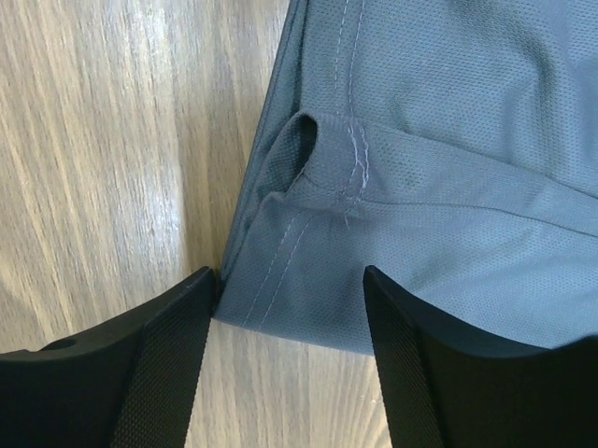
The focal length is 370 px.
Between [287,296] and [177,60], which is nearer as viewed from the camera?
[177,60]

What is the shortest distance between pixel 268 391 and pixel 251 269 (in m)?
0.069

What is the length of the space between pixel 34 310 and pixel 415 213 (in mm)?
160

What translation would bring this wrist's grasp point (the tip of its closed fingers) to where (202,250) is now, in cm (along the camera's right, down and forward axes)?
(-3.4, -1.0, 0.1)

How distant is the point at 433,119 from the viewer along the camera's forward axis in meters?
0.136

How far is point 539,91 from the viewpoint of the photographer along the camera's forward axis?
138 millimetres

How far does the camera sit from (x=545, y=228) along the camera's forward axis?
0.514ft

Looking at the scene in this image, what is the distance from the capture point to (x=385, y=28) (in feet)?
0.406

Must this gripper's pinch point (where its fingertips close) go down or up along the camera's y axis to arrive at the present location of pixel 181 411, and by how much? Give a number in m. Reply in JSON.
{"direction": "down", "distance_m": 0.036}

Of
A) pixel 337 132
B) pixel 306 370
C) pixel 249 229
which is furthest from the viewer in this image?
pixel 306 370

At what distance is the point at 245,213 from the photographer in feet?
0.464

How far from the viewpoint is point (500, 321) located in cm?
16.9

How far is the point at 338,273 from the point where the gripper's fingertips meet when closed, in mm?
21

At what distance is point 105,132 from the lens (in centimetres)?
13.3

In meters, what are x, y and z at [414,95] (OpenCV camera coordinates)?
(0.041, -0.047, 0.132)

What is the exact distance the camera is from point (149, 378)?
0.087 meters

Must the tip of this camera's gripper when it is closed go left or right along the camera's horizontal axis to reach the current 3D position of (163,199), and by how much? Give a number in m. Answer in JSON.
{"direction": "left", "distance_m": 0.048}

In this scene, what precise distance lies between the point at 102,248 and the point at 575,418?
15.3cm

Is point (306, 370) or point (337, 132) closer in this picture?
point (337, 132)

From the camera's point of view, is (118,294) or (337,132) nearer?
(337,132)

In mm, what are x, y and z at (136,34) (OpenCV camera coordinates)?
(-56, -66, 124)

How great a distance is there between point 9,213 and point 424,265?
0.166m

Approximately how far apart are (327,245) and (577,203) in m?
0.109

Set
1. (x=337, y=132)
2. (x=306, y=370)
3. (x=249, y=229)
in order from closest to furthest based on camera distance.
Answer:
(x=337, y=132), (x=249, y=229), (x=306, y=370)

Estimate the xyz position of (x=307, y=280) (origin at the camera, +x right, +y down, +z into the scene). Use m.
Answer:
(0.003, 0.022, 0.150)

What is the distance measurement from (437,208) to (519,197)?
3.6 cm

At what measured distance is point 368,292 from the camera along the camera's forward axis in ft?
0.457
